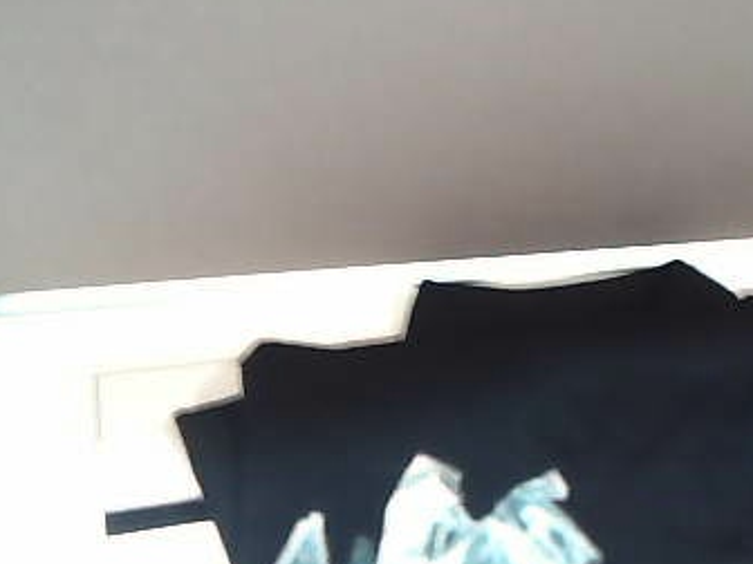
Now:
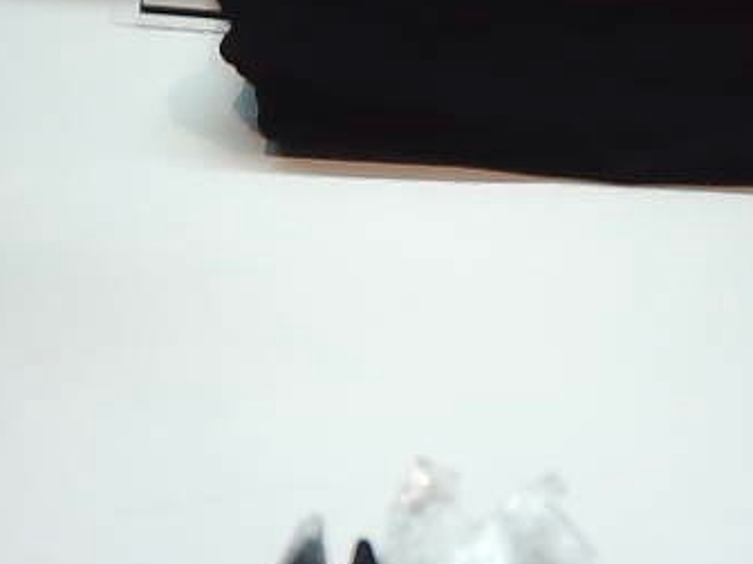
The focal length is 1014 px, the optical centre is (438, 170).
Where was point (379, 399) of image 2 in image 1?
out of view
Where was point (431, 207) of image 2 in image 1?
out of view
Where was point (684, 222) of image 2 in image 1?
out of view
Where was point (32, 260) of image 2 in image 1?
out of view
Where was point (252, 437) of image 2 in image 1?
out of view
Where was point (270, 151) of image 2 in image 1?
out of view
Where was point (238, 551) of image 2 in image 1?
out of view
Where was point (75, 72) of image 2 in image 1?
out of view
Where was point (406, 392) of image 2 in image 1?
out of view
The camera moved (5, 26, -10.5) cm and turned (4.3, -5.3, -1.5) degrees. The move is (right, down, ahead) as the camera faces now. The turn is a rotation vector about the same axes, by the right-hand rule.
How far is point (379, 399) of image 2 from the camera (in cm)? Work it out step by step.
Match in image 1: out of view, so can't triangulate
Depth by eye ~ 31.7 cm
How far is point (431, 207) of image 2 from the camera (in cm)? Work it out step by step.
Match in image 1: out of view, so can't triangulate
Depth by eye ~ 41.3 cm
